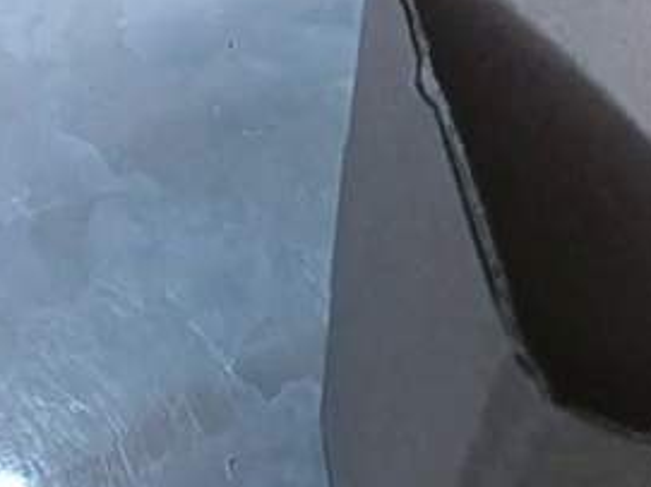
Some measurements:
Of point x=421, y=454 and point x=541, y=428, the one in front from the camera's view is point x=541, y=428.
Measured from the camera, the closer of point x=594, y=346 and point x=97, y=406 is point x=594, y=346.
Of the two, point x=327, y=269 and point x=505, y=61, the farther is point x=327, y=269.
